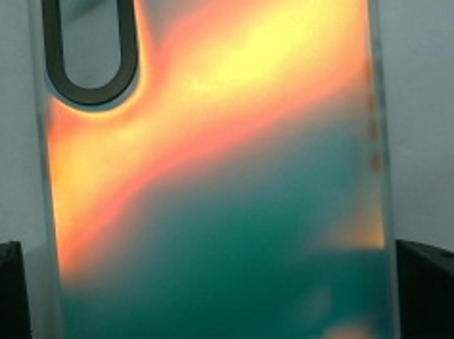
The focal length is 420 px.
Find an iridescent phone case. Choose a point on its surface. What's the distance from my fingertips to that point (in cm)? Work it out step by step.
Where the fingertips would meet: pixel (207, 257), depth: about 11.4 cm
Iridescent phone case: pixel (215, 158), depth: about 8.7 cm
Ahead = object depth - fingertip depth = 8.7 - 11.4 = -2.7 cm
Right of the fingertips: about -0.1 cm
Down from the fingertips: about -2.3 cm
Distance = sqrt(ahead^2 + right^2 + down^2) = sqrt((-2.7)^2 + (-0.1)^2 + (-2.3)^2) = 3.5 cm
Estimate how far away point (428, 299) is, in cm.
8.2
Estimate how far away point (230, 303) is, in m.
0.089
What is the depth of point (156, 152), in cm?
8.7
